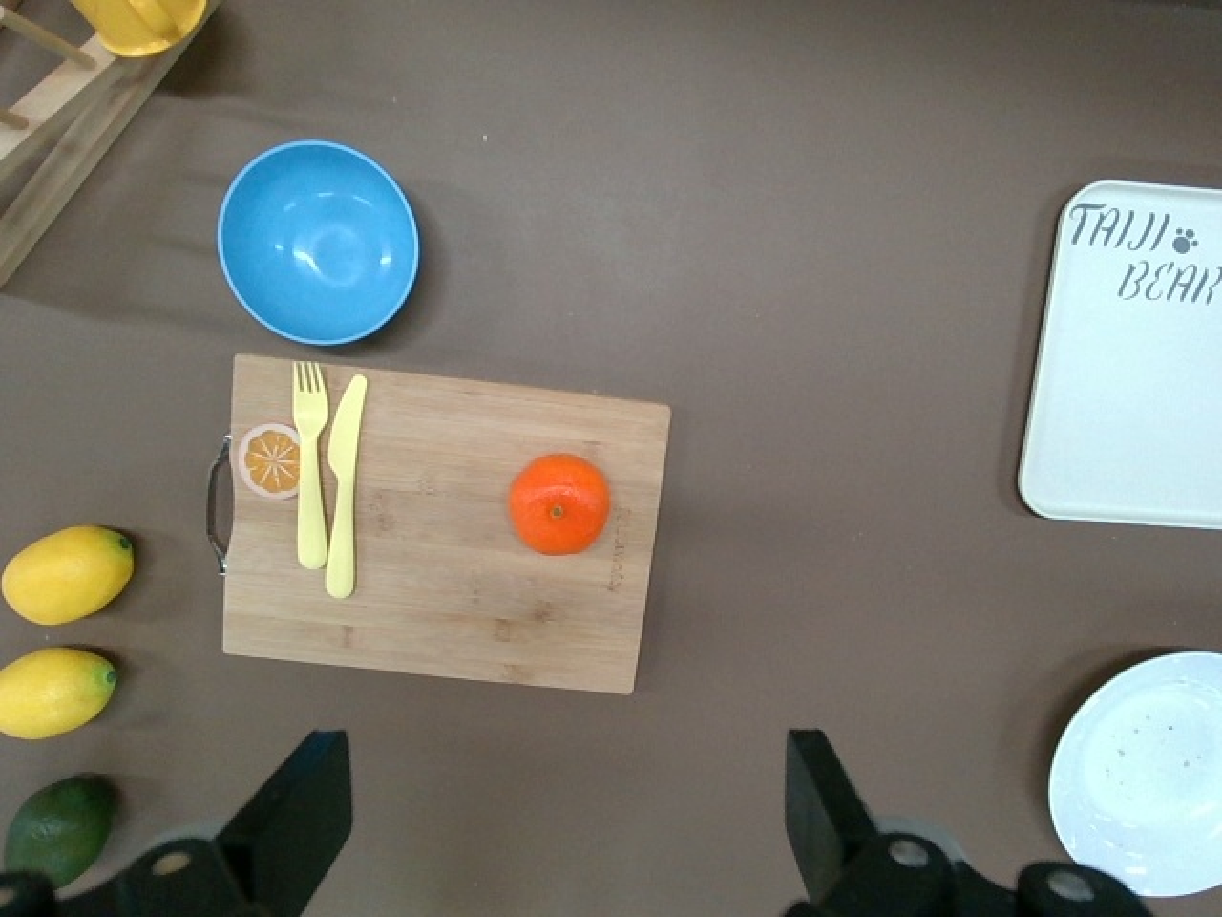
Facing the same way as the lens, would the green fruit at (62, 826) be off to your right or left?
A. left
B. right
A
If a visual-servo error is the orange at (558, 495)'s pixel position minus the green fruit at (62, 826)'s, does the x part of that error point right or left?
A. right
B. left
A
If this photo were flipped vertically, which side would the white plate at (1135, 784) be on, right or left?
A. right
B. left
A
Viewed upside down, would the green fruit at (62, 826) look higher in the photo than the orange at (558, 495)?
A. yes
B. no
A
